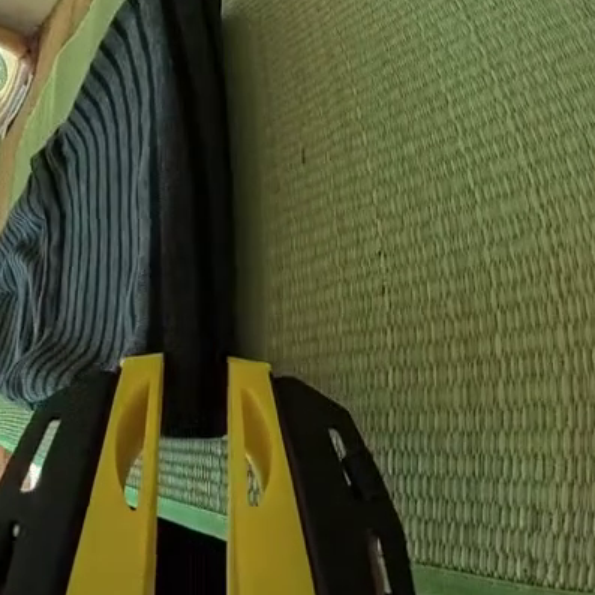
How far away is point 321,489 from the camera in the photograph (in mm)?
78

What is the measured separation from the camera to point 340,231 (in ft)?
0.48

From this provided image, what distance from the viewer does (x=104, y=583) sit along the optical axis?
51 mm

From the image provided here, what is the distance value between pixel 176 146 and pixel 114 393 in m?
0.10

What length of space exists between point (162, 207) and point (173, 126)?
0.115 ft

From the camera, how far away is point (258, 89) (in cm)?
18.9

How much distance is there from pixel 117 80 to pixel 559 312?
244 millimetres

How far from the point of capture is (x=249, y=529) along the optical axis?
0.220ft

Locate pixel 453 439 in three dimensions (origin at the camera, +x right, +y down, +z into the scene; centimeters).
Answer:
(4.4, 3.7, 10.9)

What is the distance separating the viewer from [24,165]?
0.56 meters

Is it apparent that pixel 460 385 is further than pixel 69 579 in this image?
Yes

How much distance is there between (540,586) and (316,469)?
0.07 metres

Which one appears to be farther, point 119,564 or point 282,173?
point 282,173

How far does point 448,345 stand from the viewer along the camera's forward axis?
4.55 inches

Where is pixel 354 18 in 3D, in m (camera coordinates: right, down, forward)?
(0.028, -0.113, 0.157)

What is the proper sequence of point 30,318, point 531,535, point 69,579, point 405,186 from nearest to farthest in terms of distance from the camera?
point 69,579 < point 531,535 < point 405,186 < point 30,318

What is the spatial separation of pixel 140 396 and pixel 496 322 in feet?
0.31

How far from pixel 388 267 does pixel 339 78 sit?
8.0cm

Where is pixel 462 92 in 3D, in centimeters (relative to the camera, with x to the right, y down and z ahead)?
(5.4, -6.5, 12.4)

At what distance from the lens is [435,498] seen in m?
0.11

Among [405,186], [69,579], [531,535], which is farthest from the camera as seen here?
[405,186]

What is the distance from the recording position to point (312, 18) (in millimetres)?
172

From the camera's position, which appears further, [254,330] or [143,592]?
[254,330]
